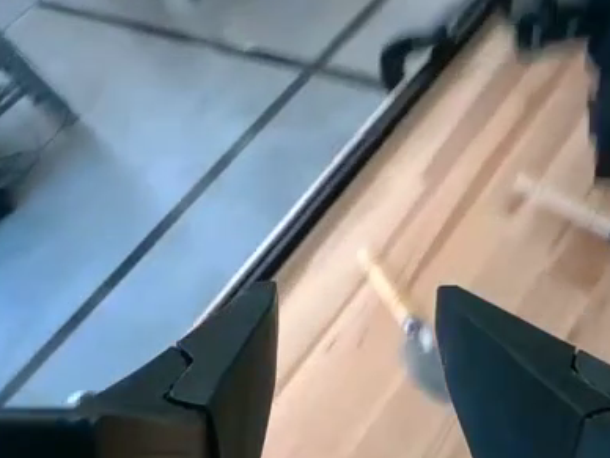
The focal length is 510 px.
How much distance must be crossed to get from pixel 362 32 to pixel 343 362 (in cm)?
220.2

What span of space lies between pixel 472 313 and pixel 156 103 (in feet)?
9.45

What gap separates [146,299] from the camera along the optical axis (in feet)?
6.30

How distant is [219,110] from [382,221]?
6.784ft

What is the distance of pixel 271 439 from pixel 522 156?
1.218 feet

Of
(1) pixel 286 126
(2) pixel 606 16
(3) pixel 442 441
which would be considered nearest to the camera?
(2) pixel 606 16

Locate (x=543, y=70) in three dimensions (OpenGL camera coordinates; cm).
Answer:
(27.4, 18.3, -57.8)

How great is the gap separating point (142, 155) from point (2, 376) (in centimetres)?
115.0

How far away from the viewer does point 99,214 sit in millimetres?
2368

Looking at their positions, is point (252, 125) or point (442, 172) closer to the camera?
point (442, 172)

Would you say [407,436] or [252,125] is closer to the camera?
[407,436]

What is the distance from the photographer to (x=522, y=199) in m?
0.49

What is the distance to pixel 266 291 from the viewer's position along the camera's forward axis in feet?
0.33

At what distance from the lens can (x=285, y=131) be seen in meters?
2.17

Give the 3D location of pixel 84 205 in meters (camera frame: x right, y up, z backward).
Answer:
(-1.069, 0.114, -2.465)

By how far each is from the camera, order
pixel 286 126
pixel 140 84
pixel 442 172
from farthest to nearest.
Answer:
pixel 140 84, pixel 286 126, pixel 442 172

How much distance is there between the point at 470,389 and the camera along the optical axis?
0.09 m

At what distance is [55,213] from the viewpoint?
99.27 inches

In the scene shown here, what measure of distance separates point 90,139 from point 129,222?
0.84 m

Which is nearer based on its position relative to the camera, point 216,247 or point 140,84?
point 216,247

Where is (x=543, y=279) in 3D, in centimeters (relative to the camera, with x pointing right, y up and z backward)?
(20.6, -4.4, -43.8)

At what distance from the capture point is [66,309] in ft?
6.78

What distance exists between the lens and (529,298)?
17.05 inches
